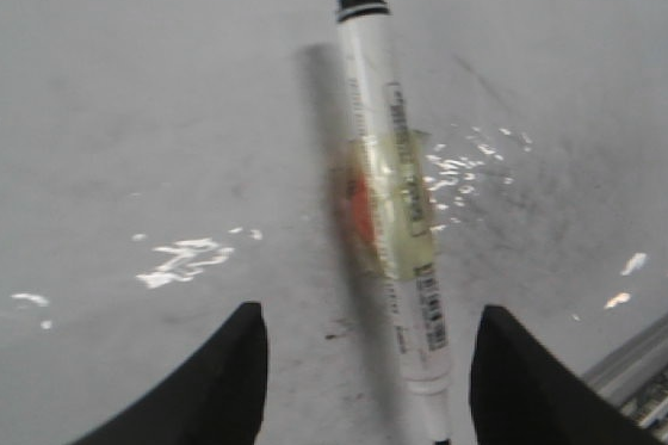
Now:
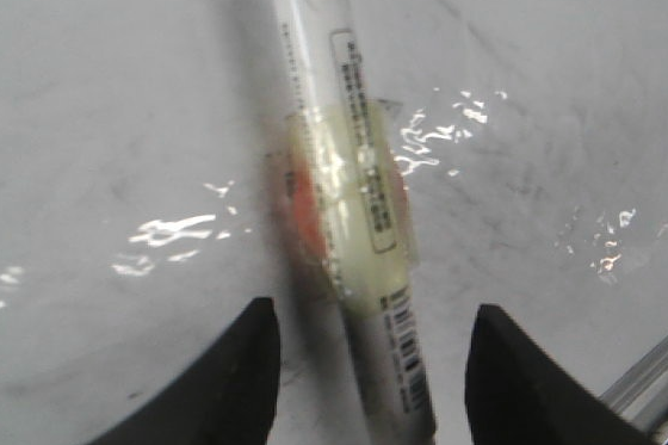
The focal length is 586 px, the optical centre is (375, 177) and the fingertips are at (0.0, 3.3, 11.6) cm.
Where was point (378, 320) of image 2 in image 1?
[412, 283]
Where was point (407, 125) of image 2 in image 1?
[432, 152]
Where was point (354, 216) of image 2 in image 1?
[398, 210]
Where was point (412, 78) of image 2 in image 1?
[436, 116]
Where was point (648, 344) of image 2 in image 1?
[624, 336]
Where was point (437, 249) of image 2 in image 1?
[453, 246]
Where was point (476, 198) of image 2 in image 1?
[483, 209]
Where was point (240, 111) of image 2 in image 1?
[314, 138]
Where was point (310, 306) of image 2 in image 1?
[361, 279]
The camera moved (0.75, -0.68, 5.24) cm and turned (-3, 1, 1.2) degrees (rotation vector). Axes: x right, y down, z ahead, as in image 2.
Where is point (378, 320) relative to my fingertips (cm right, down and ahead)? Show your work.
In image 1: (412, 283)
Lens distortion: small
With the camera's turn undone = (412, 283) rotated by (3, -1, -1.2) degrees = (403, 251)
Parallax in y = 251 - 320 = -69 px
Pixels from centre = 251 - 177 = 74 px
Depth = (focal length * move down - pixels from centre * move ahead) / parallax = (586 * (-0.68) - 74 * 5.24) / (-69) = (-398.48 - 387.76) / (-69) = -786.24 / (-69) = 11.4 cm
Right of the camera = (x - centre x) * depth / focal length = (378 - 375) * 11.4 / 586 = 0.1 cm
Down from the camera = (y - centre y) * depth / focal length = (320 - 177) * 11.4 / 586 = 2.8 cm
From the fingertips = (right, down, depth) - fingertips = (0.1, 2.8, 11.4) - (0.0, 3.3, 11.6) = (0.1, -0.5, -0.2) cm
Would closing now pinch that exact spot? yes
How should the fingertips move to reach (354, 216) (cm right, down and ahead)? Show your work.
In image 1: (398, 210)
Lens distortion: small
With the camera's turn undone = (398, 210) rotated by (3, -1, -1.2) degrees = (388, 179)
Parallax in y = 179 - 216 = -37 px
Pixels from centre = 179 - 177 = 2 px
Depth = (focal length * move down - pixels from centre * move ahead) / parallax = (586 * (-0.68) - 2 * 5.24) / (-37) = (-398.48 - 10.48) / (-37) = -408.96 / (-37) = 11.1 cm
Right of the camera = (x - centre x) * depth / focal length = (354 - 375) * 11.1 / 586 = -0.4 cm
Down from the camera = (y - centre y) * depth / focal length = (216 - 177) * 11.1 / 586 = 0.7 cm
From the fingertips = (right, down, depth) - fingertips = (-0.4, 0.7, 11.1) - (0.0, 3.3, 11.6) = (-0.4, -2.6, -0.5) cm
Would closing now pinch that exact spot? no
